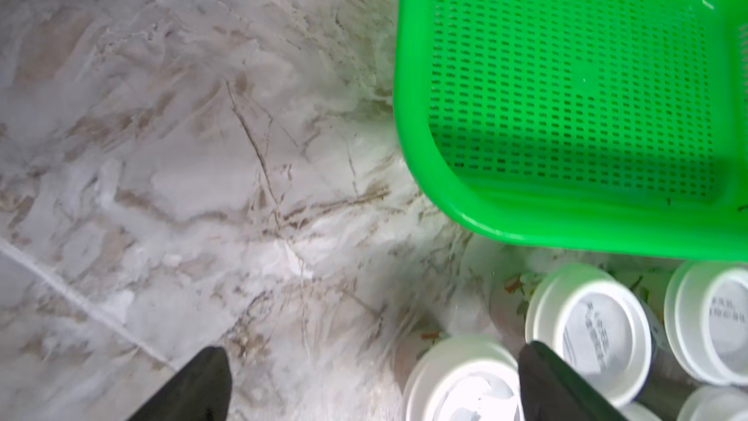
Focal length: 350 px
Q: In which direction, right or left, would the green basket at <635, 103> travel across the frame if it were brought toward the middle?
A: left
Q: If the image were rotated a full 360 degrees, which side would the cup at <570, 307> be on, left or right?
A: right
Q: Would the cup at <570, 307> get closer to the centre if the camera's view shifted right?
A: yes
